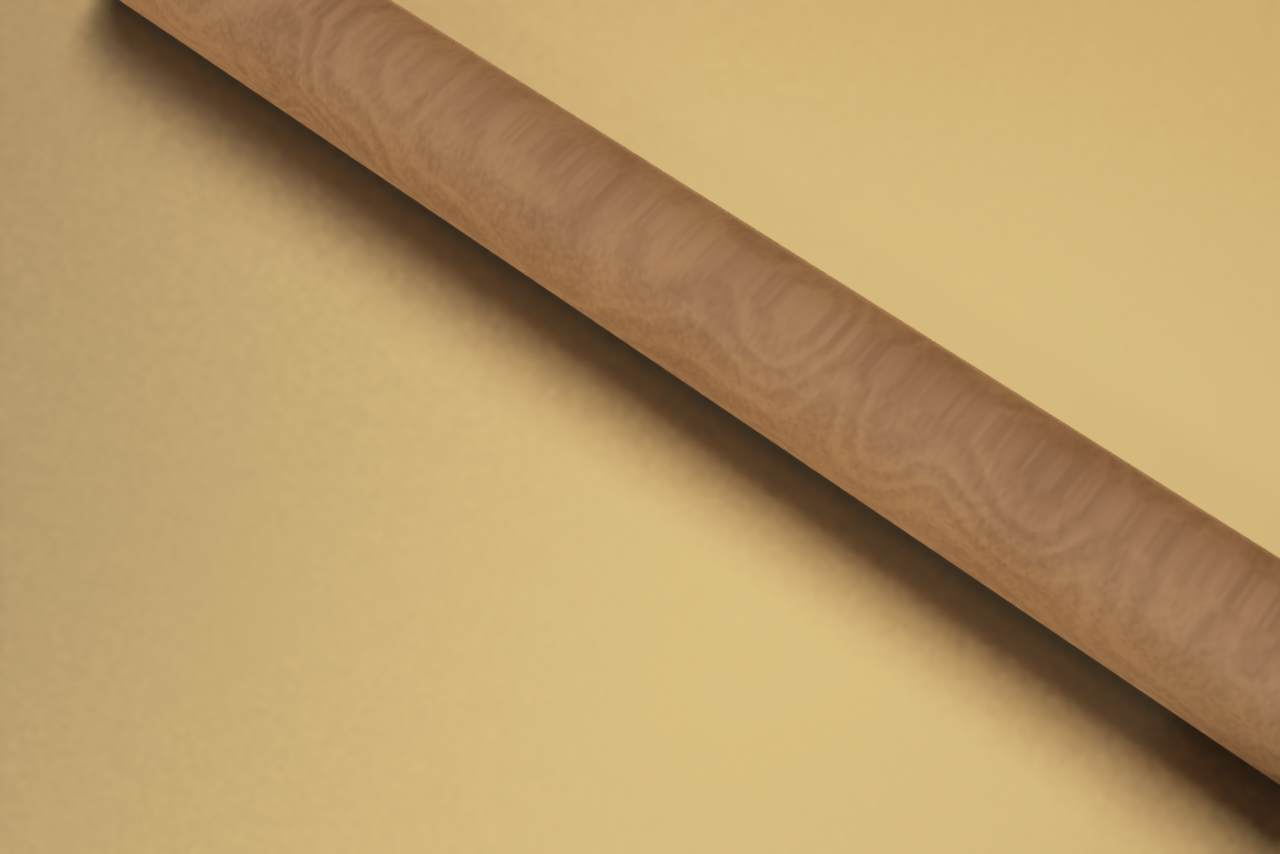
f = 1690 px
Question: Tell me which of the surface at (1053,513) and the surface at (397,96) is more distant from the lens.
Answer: In terms of distance to the camera, between the surface at (1053,513) and the surface at (397,96) the larger belongs to the surface at (397,96).

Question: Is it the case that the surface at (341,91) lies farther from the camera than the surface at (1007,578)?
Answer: yes

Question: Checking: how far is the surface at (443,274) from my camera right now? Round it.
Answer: From the lens, the surface at (443,274) is about 27 centimeters away.

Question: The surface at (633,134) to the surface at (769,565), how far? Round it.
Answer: The straight-line distance between the surface at (633,134) and the surface at (769,565) is 8 centimeters.

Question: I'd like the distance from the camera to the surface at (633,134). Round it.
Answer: Measured from the camera, the surface at (633,134) is 29 centimeters away.

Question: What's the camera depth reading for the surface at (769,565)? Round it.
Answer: The surface at (769,565) sits 25 centimeters from the camera.

